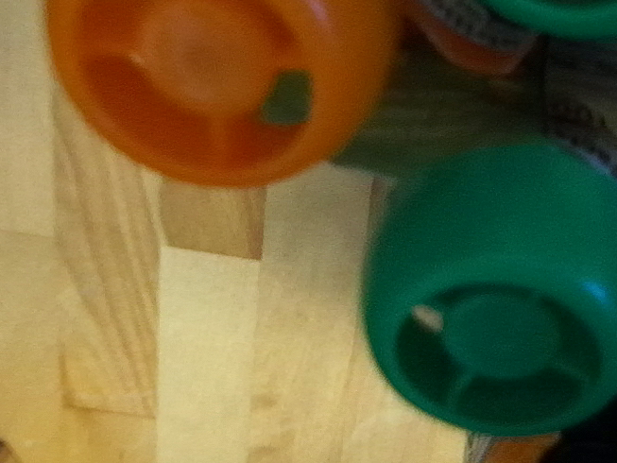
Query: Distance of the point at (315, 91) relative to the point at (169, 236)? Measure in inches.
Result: 7.9 in
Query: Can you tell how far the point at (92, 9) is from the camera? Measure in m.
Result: 0.093 m
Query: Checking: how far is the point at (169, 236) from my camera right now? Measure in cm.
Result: 29.0 cm
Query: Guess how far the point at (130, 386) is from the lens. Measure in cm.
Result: 31.6 cm
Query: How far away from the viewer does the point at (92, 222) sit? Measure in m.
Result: 0.292 m
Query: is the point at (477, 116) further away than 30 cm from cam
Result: no
